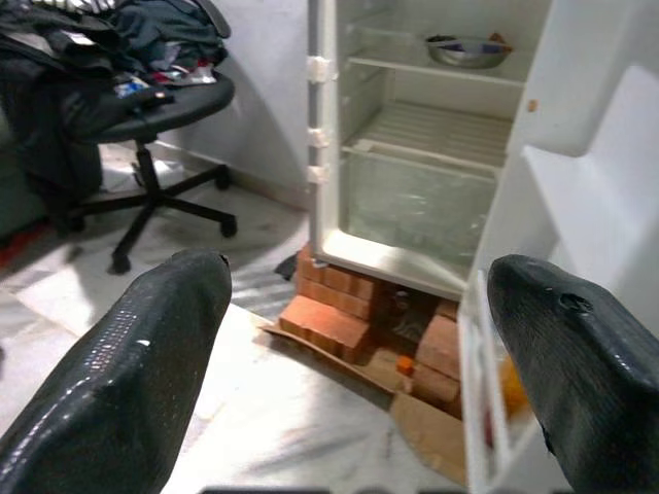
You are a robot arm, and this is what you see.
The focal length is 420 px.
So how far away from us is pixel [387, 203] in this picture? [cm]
About 89.8 cm.

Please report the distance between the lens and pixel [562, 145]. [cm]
Depth: 49.7 cm.

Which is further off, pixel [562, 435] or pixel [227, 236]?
Looks like pixel [227, 236].

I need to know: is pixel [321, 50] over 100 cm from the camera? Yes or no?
No

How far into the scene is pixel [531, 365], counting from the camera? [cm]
Depth: 8.2 cm.

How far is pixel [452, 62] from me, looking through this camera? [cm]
The camera is 70.8 cm from pixel [452, 62].

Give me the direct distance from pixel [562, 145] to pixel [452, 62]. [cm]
About 29.6 cm apart.

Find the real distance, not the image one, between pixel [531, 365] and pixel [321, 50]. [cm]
Estimated: 72.2 cm.

